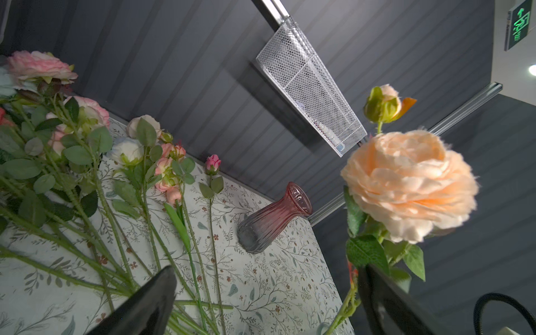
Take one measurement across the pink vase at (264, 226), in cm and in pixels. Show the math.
Physical size ≈ 22.7 cm
Edge pixels: (241, 245), (305, 194)
Size in pixels = √((305 - 241)² + (245 - 194)²) = 82 px
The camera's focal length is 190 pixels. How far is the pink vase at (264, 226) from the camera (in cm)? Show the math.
Depth = focal length × physical size / size in pixels = 190 × 22.7 / 82 = 52.6 cm
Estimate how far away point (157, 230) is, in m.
0.393
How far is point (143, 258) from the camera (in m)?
0.345
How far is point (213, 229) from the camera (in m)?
0.504
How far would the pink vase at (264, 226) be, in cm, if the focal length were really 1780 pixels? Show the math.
Depth = focal length × physical size / size in pixels = 1780 × 22.7 / 82 = 492.8 cm
